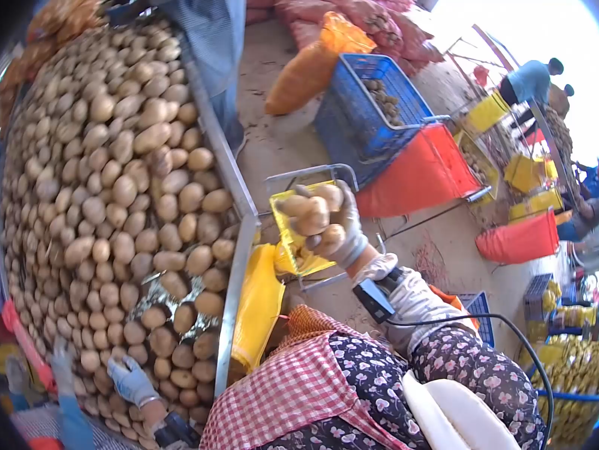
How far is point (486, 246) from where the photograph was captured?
1.385 m

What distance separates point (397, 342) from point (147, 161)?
23.21 inches

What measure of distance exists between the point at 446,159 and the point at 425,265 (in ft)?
2.511

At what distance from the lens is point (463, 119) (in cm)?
150.6

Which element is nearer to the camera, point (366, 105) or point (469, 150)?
point (366, 105)

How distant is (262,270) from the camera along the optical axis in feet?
2.175

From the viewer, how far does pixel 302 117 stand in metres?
1.437

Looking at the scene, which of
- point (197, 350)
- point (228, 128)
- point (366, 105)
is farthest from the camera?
point (228, 128)

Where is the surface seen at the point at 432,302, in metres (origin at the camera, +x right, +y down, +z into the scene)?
(0.207, 0.120, 0.300)

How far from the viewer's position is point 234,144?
44.82 inches

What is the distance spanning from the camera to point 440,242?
1.402m

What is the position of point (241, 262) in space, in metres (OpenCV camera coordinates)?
(-0.107, 0.068, 0.412)

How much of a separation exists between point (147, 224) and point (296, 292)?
93.5cm

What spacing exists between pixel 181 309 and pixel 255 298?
24.2 centimetres

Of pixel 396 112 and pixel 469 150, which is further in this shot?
pixel 469 150

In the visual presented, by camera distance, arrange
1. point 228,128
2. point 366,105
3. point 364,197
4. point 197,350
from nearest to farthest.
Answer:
point 197,350
point 366,105
point 228,128
point 364,197

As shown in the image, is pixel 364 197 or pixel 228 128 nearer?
pixel 228 128

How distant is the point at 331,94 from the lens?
1121 mm

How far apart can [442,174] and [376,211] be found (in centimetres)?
57.7

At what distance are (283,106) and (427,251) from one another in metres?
1.367

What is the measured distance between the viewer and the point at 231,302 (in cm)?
39.4

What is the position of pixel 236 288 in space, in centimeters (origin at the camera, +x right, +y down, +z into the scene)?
(-11.7, 11.6, 40.2)

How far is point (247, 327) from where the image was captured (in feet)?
1.762
